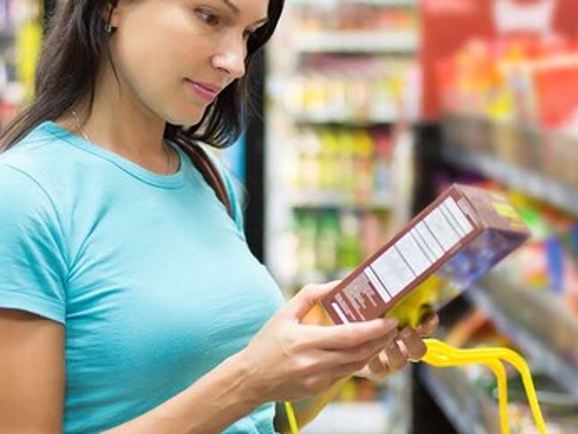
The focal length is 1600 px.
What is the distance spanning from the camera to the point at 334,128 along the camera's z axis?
25.7 feet

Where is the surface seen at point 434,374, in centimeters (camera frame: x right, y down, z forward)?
(45, 48, 491)

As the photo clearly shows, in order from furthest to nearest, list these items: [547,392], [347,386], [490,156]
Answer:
[347,386]
[490,156]
[547,392]

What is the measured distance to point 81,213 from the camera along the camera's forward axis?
1382 millimetres

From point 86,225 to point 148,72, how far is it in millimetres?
145

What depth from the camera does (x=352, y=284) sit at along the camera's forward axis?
125 centimetres

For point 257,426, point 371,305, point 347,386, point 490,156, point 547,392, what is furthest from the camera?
point 347,386

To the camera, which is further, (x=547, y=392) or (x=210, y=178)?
(x=547, y=392)

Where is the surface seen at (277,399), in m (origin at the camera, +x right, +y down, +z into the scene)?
(-0.01, 0.15, 1.28)

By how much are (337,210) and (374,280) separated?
6784mm

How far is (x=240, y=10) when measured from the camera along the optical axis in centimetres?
138

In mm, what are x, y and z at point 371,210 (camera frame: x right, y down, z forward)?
(412, -34, 8026)

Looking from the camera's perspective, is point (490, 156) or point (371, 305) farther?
point (490, 156)

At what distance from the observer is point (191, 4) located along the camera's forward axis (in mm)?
1368

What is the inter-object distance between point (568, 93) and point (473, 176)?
1.24m

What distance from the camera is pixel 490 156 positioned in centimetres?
455

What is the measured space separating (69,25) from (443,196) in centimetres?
43

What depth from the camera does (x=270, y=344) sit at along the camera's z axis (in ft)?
4.09

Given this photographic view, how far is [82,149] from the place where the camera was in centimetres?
143

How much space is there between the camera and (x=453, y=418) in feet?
14.9

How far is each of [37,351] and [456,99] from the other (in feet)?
12.8

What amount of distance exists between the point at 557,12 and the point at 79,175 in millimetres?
4282

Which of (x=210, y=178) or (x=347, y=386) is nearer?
(x=210, y=178)
